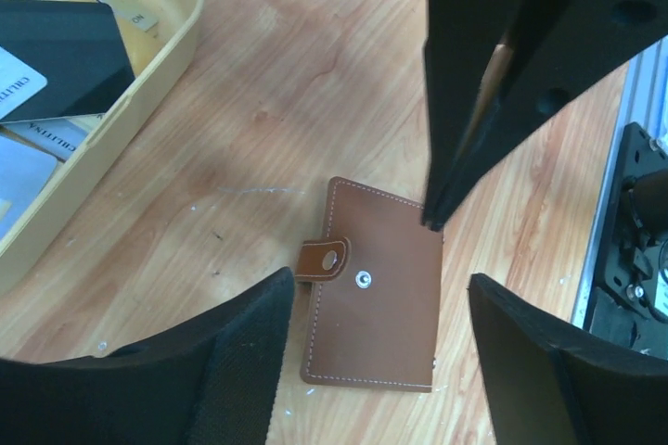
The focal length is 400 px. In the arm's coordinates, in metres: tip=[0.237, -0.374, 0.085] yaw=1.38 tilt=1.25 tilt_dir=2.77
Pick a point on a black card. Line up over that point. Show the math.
Black card: at (60, 34)
Where the gripper would land: (331, 296)
Error right in the picture: about -0.130 m
Error up in the picture: about 0.099 m
Picture right, in the arm's axes = (cos(yaw), sin(yaw)) = (cos(1.38), sin(1.38)) = (0.190, 0.982)
Picture up, in the arm's axes = (-sin(yaw), cos(yaw)) = (-0.982, 0.190)
Move = error right * picture right + error up * picture up = -0.130 * (0.190, 0.982) + 0.099 * (-0.982, 0.190) = (-0.122, -0.109) m
New position = tip + move = (0.237, -0.374) + (-0.122, -0.109) = (0.115, -0.483) m
Distance to move = sqrt((-0.122)^2 + (-0.109)^2) = 0.164 m
Already lined up (within 0.02 m)? 0.164 >= 0.02, so no
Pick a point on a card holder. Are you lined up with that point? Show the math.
Card holder: at (372, 264)
Where the gripper would land: (331, 296)
Error right in the picture: about 0.022 m
Error up in the picture: about 0.018 m
Picture right, in the arm's axes = (cos(yaw), sin(yaw)) = (cos(1.38), sin(1.38)) = (0.190, 0.982)
Picture up, in the arm's axes = (-sin(yaw), cos(yaw)) = (-0.982, 0.190)
Move = error right * picture right + error up * picture up = 0.022 * (0.190, 0.982) + 0.018 * (-0.982, 0.190) = (-0.013, 0.025) m
New position = tip + move = (0.237, -0.374) + (-0.013, 0.025) = (0.224, -0.349) m
Distance to move = sqrt((-0.013)^2 + 0.025^2) = 0.028 m
Lined up (within 0.02 m)? 0.028 >= 0.02, so no
